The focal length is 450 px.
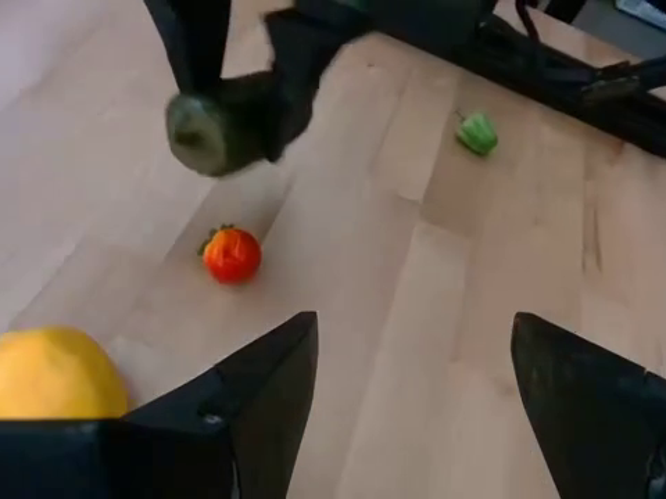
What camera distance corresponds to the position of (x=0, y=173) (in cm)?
29.3

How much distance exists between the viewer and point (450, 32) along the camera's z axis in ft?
0.48

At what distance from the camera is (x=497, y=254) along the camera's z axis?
0.34 meters

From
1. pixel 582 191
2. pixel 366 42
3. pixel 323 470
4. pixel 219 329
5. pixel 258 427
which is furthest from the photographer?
pixel 366 42

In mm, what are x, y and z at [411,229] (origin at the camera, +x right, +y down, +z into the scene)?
(59, -15, 330)

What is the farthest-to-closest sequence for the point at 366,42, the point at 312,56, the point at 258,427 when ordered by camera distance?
the point at 366,42
the point at 312,56
the point at 258,427

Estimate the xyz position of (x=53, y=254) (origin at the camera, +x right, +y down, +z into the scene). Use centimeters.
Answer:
(-15.9, 0.3, 27.3)

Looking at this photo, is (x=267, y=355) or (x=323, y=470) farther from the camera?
(x=323, y=470)

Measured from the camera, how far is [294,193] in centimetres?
32.8

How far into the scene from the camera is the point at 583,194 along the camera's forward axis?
39.0cm

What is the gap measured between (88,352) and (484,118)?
336mm

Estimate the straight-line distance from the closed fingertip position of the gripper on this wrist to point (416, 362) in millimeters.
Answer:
180

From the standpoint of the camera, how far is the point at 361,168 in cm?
35.3

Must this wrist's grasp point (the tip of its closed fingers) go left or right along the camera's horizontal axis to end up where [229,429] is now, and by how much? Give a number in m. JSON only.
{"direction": "left", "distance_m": 0.034}

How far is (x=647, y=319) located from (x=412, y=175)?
0.22 m

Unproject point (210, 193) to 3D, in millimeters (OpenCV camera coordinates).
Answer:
(-82, -38, 314)

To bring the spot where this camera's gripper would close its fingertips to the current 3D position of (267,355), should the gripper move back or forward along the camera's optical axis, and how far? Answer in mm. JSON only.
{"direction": "back", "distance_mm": 28}

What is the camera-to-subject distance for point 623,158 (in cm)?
43.0

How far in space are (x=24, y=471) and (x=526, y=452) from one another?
284 millimetres

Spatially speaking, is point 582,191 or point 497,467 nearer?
point 497,467

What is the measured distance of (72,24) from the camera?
37.1 centimetres

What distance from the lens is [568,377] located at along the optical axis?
7.6 cm

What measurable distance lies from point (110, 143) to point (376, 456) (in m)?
0.27

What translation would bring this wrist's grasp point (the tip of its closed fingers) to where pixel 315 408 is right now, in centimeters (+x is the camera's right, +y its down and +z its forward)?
(-3.1, 6.9, 14.6)

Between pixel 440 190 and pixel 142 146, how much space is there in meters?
0.22

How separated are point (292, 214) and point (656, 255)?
0.32 meters

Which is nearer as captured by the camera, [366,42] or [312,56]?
[312,56]
